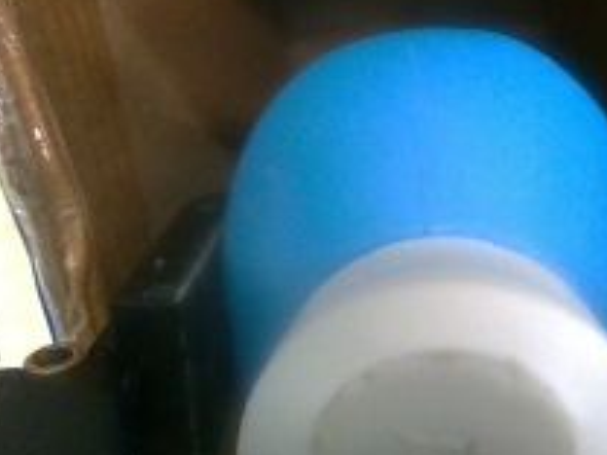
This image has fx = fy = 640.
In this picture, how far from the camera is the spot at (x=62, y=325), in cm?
7.4 centimeters
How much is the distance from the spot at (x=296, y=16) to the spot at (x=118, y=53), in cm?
13.7 centimeters
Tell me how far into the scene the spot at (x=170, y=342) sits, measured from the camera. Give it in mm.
73 millimeters
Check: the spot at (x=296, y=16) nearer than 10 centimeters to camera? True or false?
false
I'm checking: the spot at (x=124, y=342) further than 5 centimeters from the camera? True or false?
true
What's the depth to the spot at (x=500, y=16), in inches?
8.4 inches
